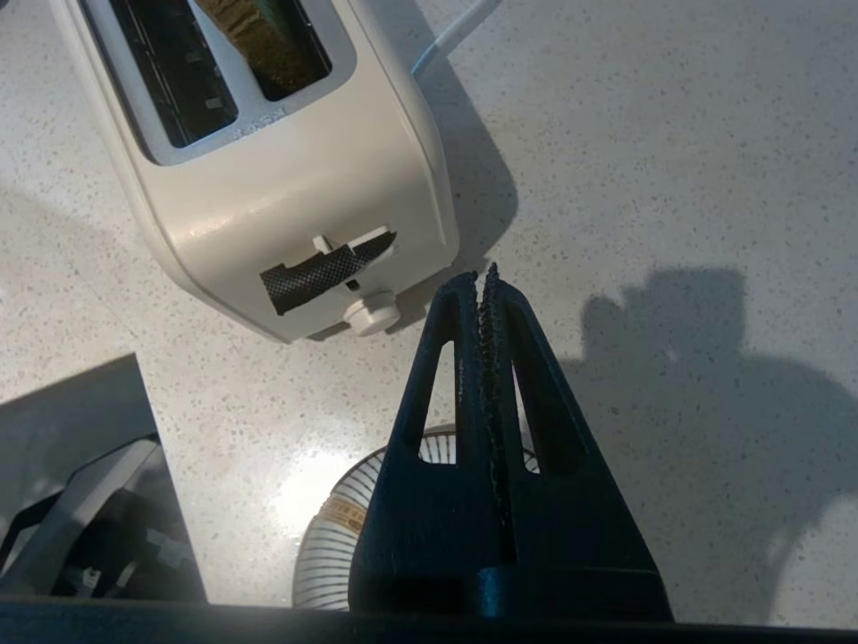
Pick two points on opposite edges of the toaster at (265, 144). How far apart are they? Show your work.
Actual size ~ 12.2 cm
Endpoints: (129, 199), (416, 85)
Apparent size = sqrt((416 - 129)**2 + (199 - 85)**2) = 309 px
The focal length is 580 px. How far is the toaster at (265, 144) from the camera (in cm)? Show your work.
Distance from the camera = focal length * actual size / apparent size = 580 * 12.2 / 309 = 22.9 cm
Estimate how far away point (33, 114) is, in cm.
41.3
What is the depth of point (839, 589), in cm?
33.0
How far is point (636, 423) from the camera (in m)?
0.361
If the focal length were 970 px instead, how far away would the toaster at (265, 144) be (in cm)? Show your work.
Distance from the camera = focal length * actual size / apparent size = 970 * 12.2 / 309 = 38.3 cm
